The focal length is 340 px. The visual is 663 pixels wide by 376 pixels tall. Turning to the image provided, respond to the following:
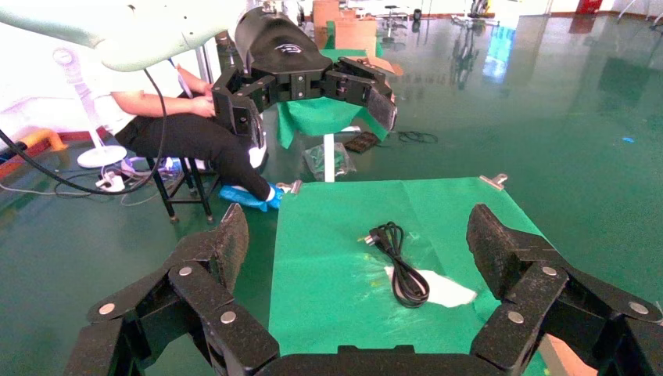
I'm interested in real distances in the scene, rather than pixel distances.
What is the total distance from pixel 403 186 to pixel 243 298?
0.522 metres

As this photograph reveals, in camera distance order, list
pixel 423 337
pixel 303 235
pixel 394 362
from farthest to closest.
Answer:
pixel 303 235, pixel 423 337, pixel 394 362

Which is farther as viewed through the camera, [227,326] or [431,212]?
[431,212]

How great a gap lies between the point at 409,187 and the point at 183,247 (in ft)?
2.866

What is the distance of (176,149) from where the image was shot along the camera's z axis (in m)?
0.892

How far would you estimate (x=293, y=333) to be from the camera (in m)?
0.581

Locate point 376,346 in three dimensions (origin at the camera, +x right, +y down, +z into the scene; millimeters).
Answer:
(70, 252, 555)

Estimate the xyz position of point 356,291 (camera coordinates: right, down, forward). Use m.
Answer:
(0.044, 0.189, 0.653)

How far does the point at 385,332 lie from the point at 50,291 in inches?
29.71

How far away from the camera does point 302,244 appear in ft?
2.513

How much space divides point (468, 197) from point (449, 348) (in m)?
0.457

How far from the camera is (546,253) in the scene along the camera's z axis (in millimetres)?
108

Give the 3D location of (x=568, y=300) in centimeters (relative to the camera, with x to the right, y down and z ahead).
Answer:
(6.5, 3.0, 9.4)

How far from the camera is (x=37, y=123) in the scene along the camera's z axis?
139.9 cm

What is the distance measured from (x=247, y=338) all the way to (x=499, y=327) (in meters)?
0.056

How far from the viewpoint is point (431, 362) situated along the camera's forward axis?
66 mm

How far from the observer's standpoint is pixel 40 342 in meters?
0.655

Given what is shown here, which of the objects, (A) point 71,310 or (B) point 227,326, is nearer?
(B) point 227,326

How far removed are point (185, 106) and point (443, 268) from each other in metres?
0.732

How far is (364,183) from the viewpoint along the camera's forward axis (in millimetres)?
969

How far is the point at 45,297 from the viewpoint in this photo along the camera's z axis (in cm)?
75.1

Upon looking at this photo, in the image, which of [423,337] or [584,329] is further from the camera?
[423,337]

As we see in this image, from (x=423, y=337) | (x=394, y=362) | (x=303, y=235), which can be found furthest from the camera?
(x=303, y=235)
